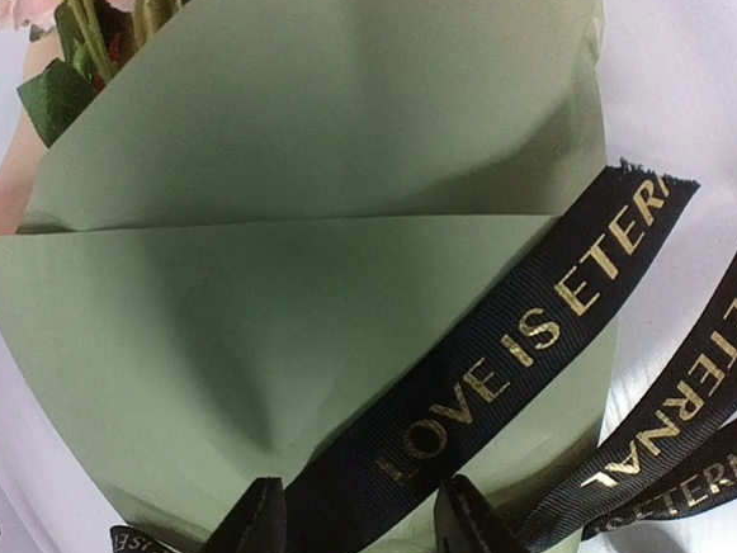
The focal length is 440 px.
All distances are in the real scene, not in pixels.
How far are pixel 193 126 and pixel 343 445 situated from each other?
3.07 inches

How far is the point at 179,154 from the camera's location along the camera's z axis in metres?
0.09

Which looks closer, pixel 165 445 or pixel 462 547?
pixel 462 547

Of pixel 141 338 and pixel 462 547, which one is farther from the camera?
pixel 141 338

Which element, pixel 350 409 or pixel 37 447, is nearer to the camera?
pixel 350 409

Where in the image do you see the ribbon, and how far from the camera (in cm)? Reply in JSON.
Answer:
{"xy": [520, 340], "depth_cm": 8.3}

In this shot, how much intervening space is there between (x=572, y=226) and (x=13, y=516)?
0.74 m

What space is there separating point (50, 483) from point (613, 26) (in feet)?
1.63

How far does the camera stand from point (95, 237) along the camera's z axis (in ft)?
0.31

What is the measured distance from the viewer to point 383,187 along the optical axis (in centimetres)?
8.6

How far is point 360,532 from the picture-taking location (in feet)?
0.32

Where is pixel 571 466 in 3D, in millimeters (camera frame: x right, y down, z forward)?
(50, 46, 93)

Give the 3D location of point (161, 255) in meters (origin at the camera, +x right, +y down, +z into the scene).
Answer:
(-0.048, -0.005, 0.093)

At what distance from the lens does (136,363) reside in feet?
0.36

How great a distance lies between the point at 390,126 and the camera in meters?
0.08

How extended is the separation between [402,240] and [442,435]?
4.2 cm

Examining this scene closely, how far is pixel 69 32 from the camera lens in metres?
0.12

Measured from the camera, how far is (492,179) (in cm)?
8.8
